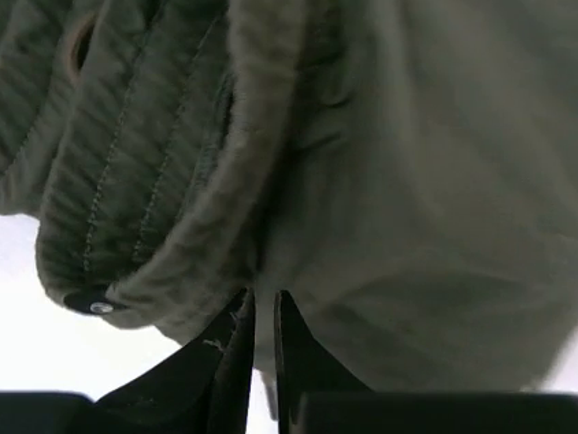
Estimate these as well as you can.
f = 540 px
Could you check which is nearer to the camera, pixel <63, 337> or pixel <158, 132>? Answer in a sentence. -> Of pixel <63, 337> and pixel <158, 132>, the shallower in depth is pixel <158, 132>.
Which would the camera see as farther away: pixel <52, 338> or pixel <263, 145>? Answer in a sentence. -> Between pixel <263, 145> and pixel <52, 338>, the one that lies farther from the camera is pixel <52, 338>.
Tell me the distance between pixel <188, 45> and pixel <254, 192>. Answer in a sentence. -> Pixel <254, 192> lies at a distance from pixel <188, 45> of about 2.1 inches.
